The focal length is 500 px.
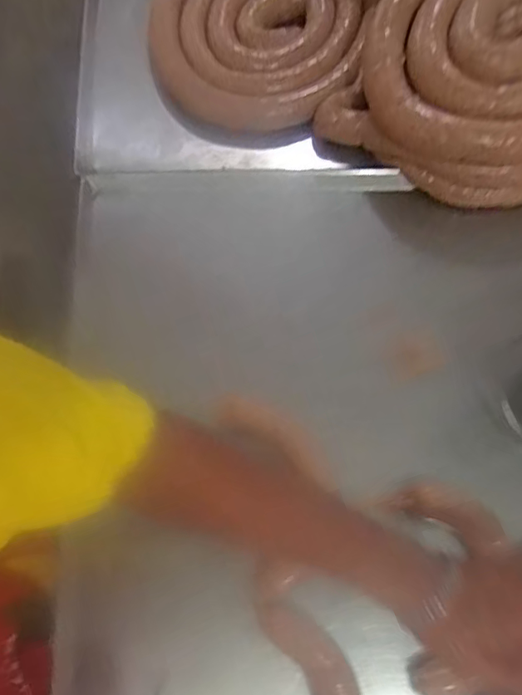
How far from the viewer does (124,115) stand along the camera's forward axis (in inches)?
29.45

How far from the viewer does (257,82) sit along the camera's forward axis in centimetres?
69.7

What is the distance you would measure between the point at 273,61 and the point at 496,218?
0.339 meters

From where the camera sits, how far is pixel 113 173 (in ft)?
2.169

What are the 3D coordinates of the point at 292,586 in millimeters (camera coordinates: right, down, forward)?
(30, 234, 438)

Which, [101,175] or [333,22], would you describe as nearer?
[101,175]

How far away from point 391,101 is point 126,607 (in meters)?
0.604

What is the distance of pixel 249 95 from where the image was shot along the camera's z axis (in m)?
0.695

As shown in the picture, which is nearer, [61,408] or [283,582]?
[61,408]

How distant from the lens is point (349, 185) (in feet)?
2.150

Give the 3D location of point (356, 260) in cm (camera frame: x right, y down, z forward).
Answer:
(11.3, -9.1, 63.6)

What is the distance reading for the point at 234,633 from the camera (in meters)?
0.431

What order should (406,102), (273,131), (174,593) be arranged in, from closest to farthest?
(174,593)
(406,102)
(273,131)

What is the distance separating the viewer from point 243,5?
2.492 feet

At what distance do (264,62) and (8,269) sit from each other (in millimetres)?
763

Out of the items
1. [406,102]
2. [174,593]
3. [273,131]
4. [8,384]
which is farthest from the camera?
[273,131]

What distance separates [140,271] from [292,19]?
0.389 meters

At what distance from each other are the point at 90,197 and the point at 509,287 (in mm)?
507

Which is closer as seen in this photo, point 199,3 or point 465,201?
point 465,201

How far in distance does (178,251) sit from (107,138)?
0.602ft

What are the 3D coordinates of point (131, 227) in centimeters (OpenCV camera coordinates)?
(-16.1, -13.2, 65.6)

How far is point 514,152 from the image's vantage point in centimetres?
60.2

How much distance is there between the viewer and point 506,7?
63.5 cm
